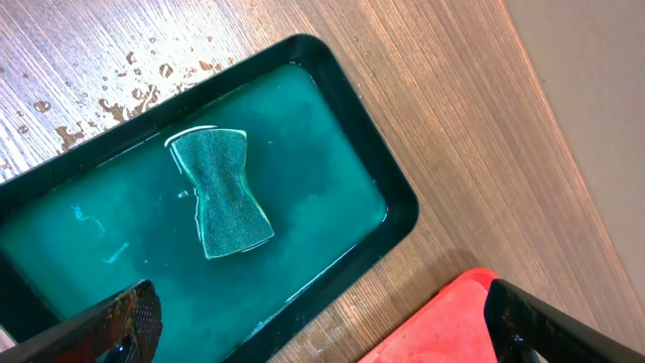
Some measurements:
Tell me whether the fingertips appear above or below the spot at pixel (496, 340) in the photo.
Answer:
above
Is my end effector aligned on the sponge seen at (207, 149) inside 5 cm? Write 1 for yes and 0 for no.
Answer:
0
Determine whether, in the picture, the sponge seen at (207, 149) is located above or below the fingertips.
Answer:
above
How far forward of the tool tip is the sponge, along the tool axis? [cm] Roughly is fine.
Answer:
15 cm
